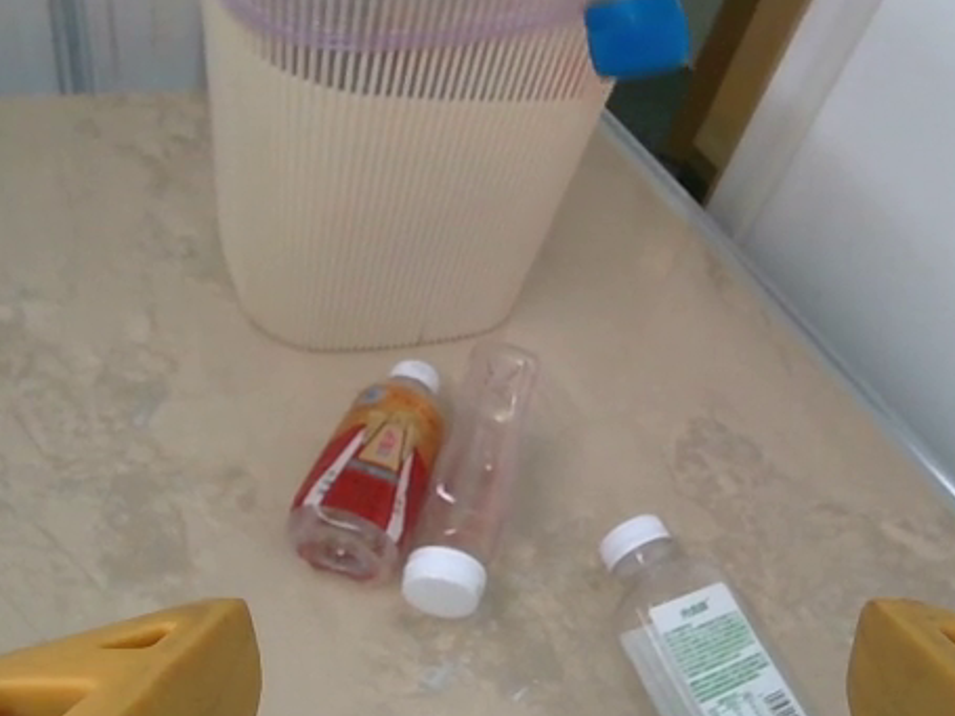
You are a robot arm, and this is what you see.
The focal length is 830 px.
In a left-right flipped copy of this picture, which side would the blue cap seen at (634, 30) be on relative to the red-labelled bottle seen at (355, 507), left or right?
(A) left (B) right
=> A
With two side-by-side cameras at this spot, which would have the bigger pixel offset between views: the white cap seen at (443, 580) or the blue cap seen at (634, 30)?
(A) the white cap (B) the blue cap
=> B
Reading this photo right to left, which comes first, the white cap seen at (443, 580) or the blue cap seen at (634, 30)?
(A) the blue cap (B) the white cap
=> A
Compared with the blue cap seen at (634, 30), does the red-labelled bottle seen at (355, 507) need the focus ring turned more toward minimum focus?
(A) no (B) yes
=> A
